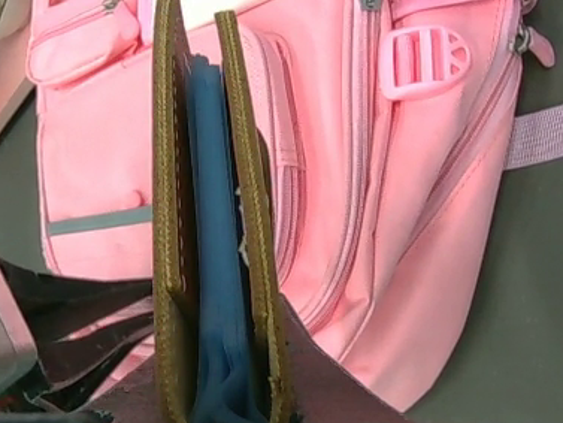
What's the depth to the brown-covered book at (206,207)? Answer in a sentence. It's roughly 3.8 in from the lens.
What depth would a depth sensor at the camera report for the surface at (50,371)? Answer in a sentence. I'd say 8.7 in.
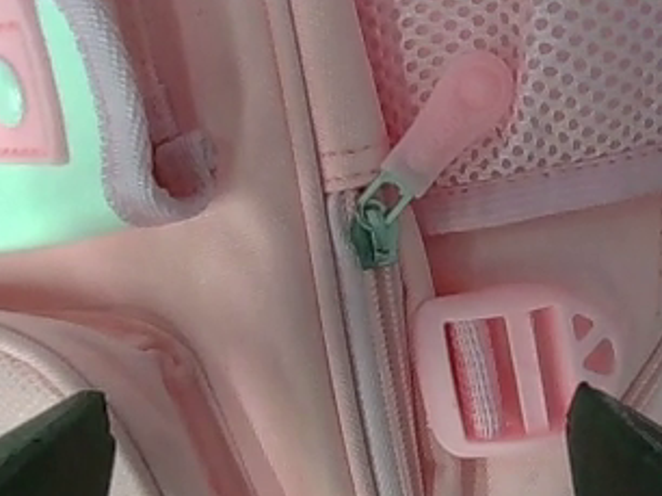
What's the depth to the pink buckle at (502,371)? Answer in a sentence. It's roughly 6.5 in from the lens.
What depth would a depth sensor at the camera report for the surface at (226,163)? Answer in a sentence. I'd say 6.4 in.
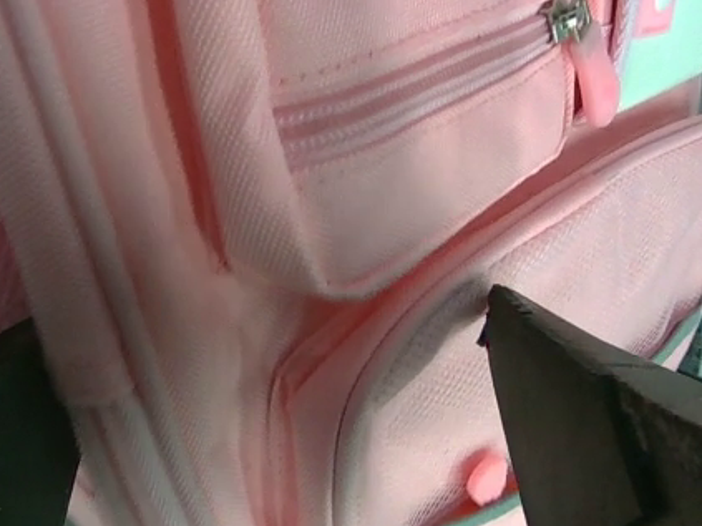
What's the depth to the surface at (651,271)? Answer in a sentence. It's roughly 8.7 in from the lens.
What depth would a depth sensor at the camera report for the zipped pocket at (414,24)? Answer in a sentence. I'd say 4.6 in.
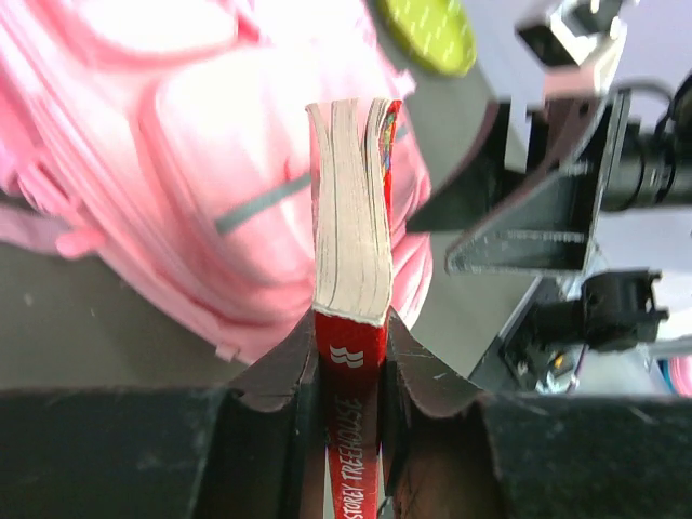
What's the depth to the surface at (557,313)? Answer in a sentence. It's roughly 21.0 in from the lens.
What depth would a depth sensor at the camera report for the book at (351,215)? Answer in a sentence. I'd say 3.6 in.
